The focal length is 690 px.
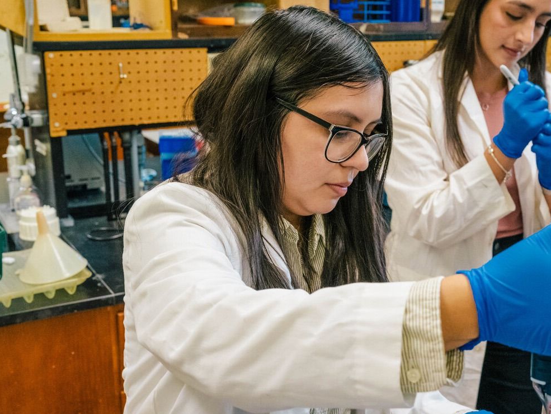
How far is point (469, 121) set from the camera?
180 cm

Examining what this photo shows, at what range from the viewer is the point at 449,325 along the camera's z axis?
673 mm

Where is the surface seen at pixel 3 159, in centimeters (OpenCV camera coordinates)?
(-154, -27, 401)

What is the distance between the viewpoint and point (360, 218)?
3.80ft

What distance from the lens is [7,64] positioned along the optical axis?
12.7 feet

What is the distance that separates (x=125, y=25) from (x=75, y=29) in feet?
1.27

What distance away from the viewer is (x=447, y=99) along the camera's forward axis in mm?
1773

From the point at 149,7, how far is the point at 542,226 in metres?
1.36

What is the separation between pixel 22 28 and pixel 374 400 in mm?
1633

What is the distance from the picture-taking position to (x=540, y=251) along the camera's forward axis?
674mm

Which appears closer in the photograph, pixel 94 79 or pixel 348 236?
pixel 348 236

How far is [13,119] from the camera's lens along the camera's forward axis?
210cm

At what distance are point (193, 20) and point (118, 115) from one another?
547mm

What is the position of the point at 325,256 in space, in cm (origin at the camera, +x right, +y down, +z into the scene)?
(8, 8, 115)

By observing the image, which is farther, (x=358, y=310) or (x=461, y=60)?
(x=461, y=60)

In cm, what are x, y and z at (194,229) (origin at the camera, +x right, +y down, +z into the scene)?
(-10, 3, 87)

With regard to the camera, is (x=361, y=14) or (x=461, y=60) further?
(x=361, y=14)

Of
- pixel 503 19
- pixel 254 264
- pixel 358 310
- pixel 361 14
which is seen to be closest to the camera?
pixel 358 310

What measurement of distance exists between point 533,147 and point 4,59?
3128mm

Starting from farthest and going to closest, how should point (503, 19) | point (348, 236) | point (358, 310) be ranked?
1. point (503, 19)
2. point (348, 236)
3. point (358, 310)

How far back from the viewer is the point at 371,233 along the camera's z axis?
1.17 m

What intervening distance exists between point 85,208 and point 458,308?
181 cm

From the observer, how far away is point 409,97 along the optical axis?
1765mm
